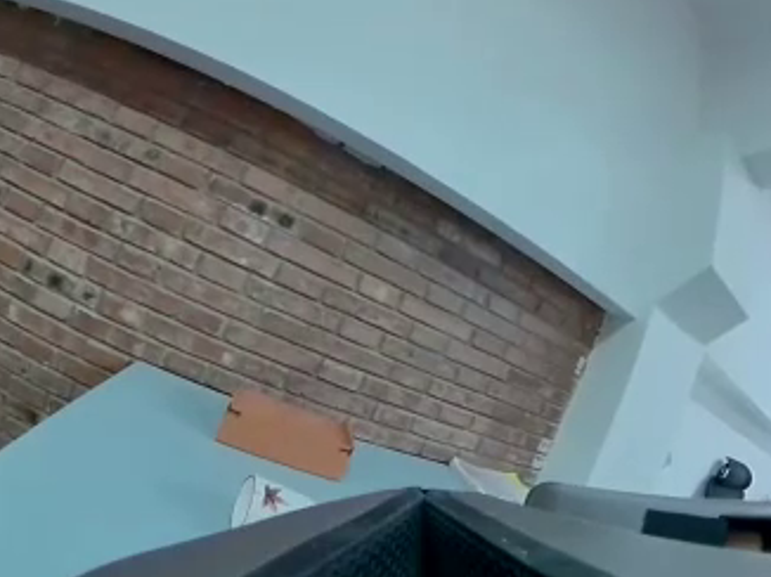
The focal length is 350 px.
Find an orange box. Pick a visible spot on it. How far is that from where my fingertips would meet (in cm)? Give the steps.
Where the fingertips would meet: at (437, 484), depth ~ 11.0 cm
Orange box: at (284, 429), depth ~ 59.2 cm
Ahead = object depth - fingertip depth = 59.2 - 11.0 = 48.2 cm
Right of the fingertips ~ -23.4 cm
Down from the fingertips ~ 13.8 cm
Total distance = sqrt(ahead**2 + right**2 + down**2) = sqrt(48.2**2 + (-23.4)**2 + 13.8**2) = 55.3 cm
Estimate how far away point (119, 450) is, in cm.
39.7
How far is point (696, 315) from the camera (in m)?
1.03
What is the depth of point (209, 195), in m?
0.73
